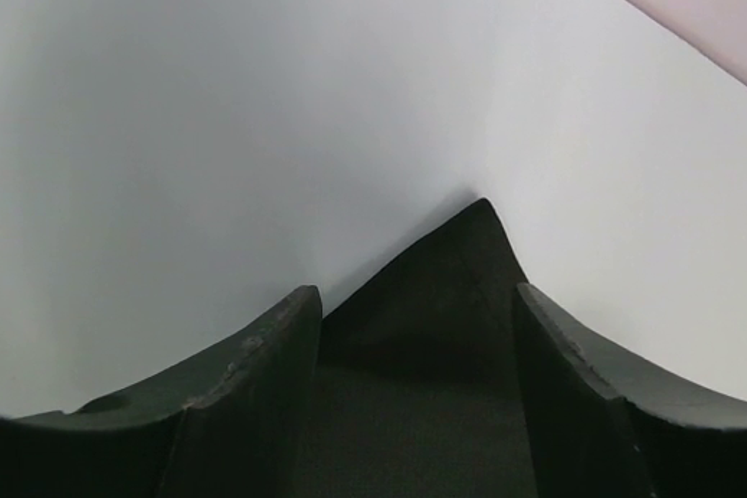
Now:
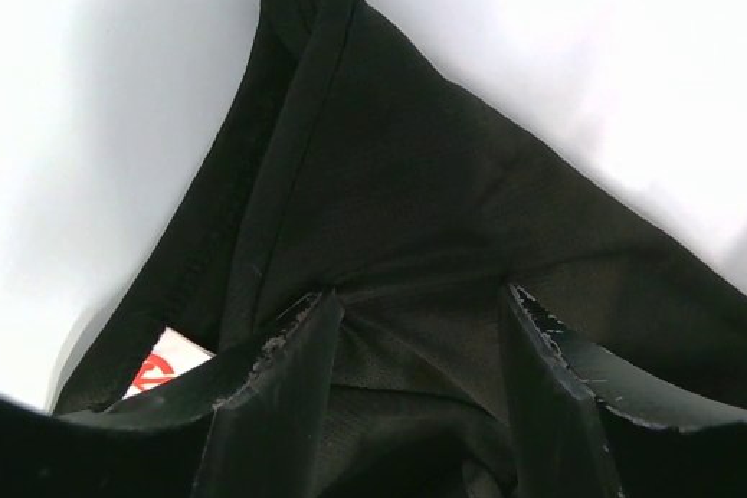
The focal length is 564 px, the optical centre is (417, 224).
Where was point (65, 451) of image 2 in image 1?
on the gripper
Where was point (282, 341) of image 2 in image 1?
on the gripper
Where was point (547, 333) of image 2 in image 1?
on the gripper
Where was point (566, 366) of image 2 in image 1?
on the gripper
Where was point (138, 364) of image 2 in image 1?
out of view
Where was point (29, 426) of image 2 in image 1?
on the gripper
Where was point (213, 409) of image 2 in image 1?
on the gripper
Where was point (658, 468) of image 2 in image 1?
on the gripper
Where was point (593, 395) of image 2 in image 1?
on the gripper
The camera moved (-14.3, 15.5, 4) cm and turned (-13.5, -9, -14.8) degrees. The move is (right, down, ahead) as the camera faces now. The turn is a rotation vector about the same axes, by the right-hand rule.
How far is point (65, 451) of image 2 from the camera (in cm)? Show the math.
Same point in image 1: it moves with the camera, so can't triangulate
Depth by eye ≈ 4.4 cm
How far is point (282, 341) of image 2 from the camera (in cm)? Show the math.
Same point in image 1: it moves with the camera, so can't triangulate
Depth by eye ≈ 10.2 cm
